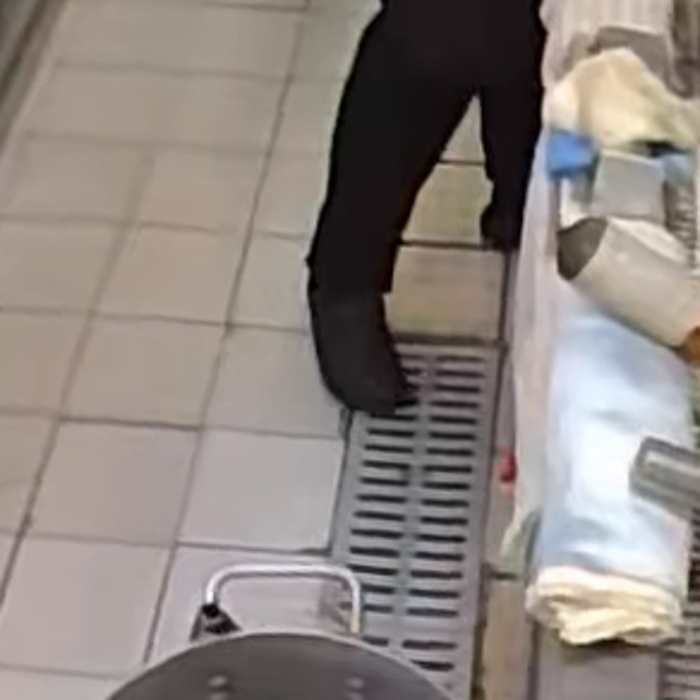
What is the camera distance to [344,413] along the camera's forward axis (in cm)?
207.6

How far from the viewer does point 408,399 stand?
2.091 m

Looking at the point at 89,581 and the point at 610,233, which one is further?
the point at 89,581

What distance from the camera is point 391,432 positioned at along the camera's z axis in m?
2.034

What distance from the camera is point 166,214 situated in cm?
239.1

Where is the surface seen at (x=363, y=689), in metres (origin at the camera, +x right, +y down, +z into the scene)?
(0.010, 0.253, 1.142)

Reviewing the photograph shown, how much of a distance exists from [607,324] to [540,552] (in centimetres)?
18.9

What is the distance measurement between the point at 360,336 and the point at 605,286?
1.092 m

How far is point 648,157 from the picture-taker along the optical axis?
3.840 ft

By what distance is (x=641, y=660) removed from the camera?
3.037 ft

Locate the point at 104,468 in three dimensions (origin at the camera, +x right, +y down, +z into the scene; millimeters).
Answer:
(-327, 159, 2064)

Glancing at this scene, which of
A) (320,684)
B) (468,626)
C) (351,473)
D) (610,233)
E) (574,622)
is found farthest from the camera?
(351,473)

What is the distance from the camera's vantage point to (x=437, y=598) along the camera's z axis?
1844 millimetres

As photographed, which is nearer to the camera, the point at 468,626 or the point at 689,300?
the point at 689,300

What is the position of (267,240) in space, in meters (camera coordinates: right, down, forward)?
(-0.124, -0.162, 2.348)

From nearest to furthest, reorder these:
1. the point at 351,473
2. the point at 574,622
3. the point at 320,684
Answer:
1. the point at 574,622
2. the point at 320,684
3. the point at 351,473

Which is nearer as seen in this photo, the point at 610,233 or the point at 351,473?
the point at 610,233

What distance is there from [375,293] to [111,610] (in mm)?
548

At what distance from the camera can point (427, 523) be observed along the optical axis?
6.328ft

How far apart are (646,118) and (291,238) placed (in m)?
1.184

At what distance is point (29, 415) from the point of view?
83.77 inches

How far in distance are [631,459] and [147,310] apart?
1382 millimetres

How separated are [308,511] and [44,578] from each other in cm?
34.3
